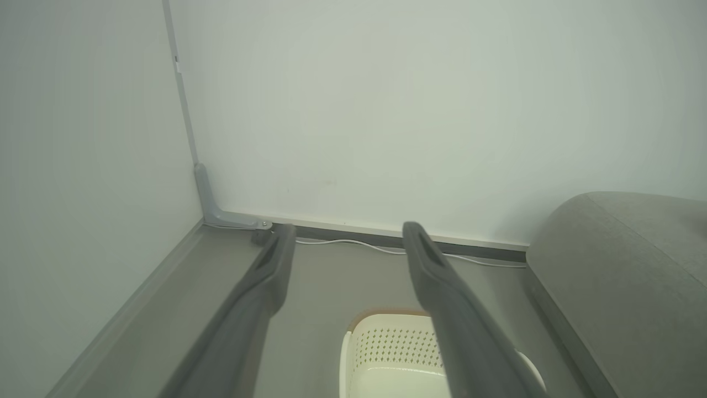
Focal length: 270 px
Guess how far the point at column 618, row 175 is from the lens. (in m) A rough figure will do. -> 0.75 meters.
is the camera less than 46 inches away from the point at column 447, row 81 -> Yes.
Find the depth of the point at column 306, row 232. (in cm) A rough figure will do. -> 91 centimeters.
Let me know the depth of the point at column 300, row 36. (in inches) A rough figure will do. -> 24 inches.
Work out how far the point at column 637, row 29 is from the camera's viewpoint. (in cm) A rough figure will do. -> 56 centimeters.
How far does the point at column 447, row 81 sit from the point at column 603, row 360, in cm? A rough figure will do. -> 66 centimeters.
